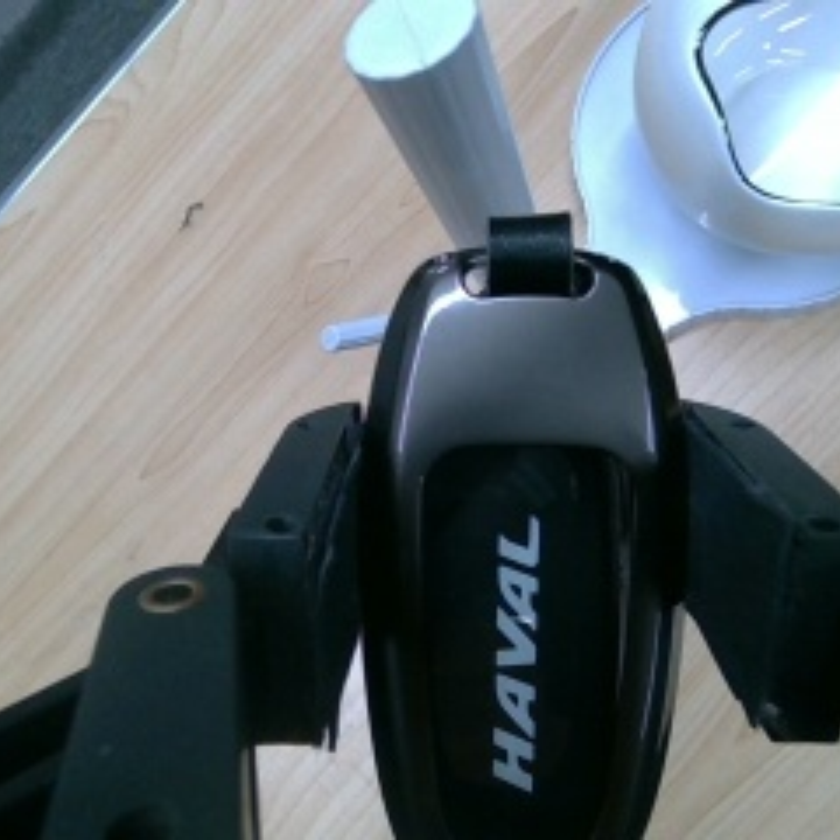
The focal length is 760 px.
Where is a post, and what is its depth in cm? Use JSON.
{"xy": [442, 113], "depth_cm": 10.8}
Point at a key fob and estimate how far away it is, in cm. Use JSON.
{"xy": [523, 579], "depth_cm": 9.4}
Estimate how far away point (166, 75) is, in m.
0.430
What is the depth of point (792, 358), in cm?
33.3
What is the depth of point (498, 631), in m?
0.094
